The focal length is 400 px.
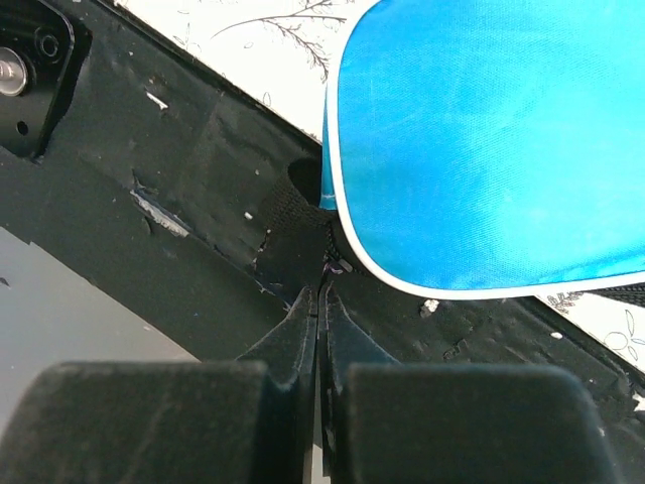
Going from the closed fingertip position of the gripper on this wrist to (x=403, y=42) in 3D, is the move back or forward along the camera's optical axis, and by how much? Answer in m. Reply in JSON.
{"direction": "back", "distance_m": 0.022}

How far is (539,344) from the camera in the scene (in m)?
0.165

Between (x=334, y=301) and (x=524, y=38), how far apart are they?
0.341 feet

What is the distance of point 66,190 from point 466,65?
0.610ft

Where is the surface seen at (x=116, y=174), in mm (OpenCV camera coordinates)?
(-97, -33, 184)

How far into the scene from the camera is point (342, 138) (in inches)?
5.21

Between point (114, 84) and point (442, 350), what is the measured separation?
187 mm

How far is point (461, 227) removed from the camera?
0.441 ft

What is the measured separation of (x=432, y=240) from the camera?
0.135 meters

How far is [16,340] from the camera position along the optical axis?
0.223 meters

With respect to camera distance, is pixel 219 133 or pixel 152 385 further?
pixel 219 133

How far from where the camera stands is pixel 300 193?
0.166 meters

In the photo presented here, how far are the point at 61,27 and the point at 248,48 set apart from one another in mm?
83

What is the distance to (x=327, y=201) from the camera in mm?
147

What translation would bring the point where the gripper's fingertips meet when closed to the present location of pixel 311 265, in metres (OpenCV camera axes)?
(-0.003, -0.011, 0.027)

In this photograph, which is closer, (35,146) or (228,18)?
(228,18)

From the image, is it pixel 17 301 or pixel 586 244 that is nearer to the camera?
pixel 586 244

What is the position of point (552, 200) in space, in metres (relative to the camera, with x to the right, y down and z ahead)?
(0.077, -0.015, 0.131)

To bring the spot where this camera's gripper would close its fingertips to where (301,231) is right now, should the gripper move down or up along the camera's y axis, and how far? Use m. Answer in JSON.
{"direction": "up", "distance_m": 0.026}

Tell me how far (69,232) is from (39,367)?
8.9cm

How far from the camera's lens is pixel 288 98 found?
156 mm

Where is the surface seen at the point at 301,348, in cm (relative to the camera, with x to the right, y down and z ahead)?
(-0.5, 2.3, 8.8)

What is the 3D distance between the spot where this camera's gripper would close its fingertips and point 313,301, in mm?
23

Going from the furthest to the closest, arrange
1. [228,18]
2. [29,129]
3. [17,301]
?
[17,301], [29,129], [228,18]

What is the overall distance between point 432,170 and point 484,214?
0.075 feet

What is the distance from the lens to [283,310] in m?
0.183

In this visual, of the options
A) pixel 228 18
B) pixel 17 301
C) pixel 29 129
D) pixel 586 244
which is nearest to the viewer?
pixel 586 244
